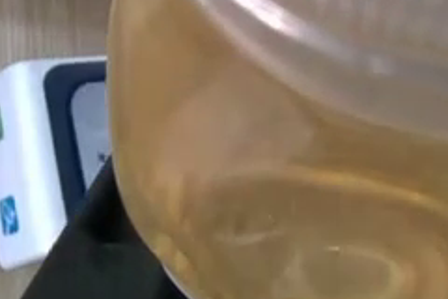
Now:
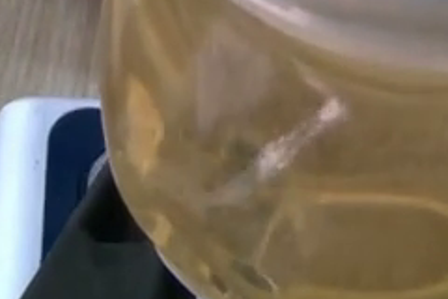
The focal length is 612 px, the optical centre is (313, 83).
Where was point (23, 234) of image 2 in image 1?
[41, 142]
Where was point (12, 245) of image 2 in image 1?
[36, 149]
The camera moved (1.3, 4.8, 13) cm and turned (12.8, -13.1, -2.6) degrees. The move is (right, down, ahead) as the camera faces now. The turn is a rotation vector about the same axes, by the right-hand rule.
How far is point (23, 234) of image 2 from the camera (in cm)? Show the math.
Match in image 1: (41, 142)
Lens distortion: small
With the camera's turn undone = (41, 142) rotated by (-12.8, 13.1, 2.6) degrees = (183, 267)
Disparity in x = 183 - 23 = 160 px
Pixels from centre = 183 - 313 = -130 px
Depth = (focal length * move right - pixels from centre * move ahead) / disparity = (612 * 1.3 - (-130) * 13) / 160 = (795.6 - (-1690)) / 160 = 2485.6 / 160 = 15.5 cm
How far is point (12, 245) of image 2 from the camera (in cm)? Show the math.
Match in image 1: (36, 149)
Lens distortion: small
With the camera's turn undone = (36, 149) rotated by (-12.8, 13.1, 2.6) degrees = (177, 274)
Disparity in x = 177 - 12 = 165 px
Pixels from centre = 177 - 313 = -136 px
Depth = (focal length * move right - pixels from centre * move ahead) / disparity = (612 * 1.3 - (-136) * 13) / 165 = (795.6 - (-1768)) / 165 = 2563.6 / 165 = 15.5 cm
